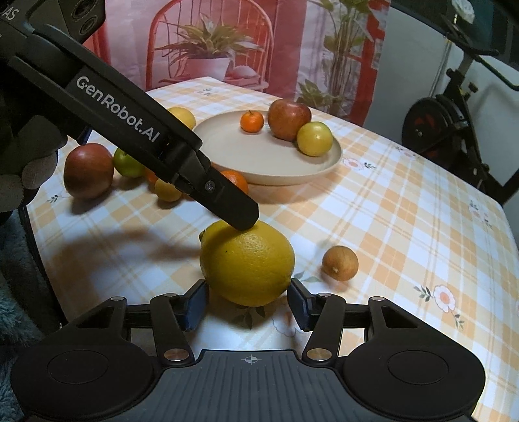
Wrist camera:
- Always grabbing the leftmost remaining item in view, which of the yellow fruit at (247, 267) or the green apple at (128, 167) gets picked second?
= the yellow fruit
- If y increases upward from the bottom of the image, is the y of the green apple minus the y of the yellow fruit at (247, 267) positive or negative?
= positive
- For someone facing the camera, would it be right to tell them the green apple is on their right compared to the yellow fruit at (247, 267)?
= yes
- If the green apple and the yellow fruit at (247, 267) were lined up directly in front of the lens without changing how far each is from it, which would be at least partly hidden, the yellow fruit at (247, 267) or the green apple?
= the green apple
- Suppose a radar at the camera lens pinged once. Would the echo off the green apple arrive before the echo off the yellow fruit at (247, 267)?
= no
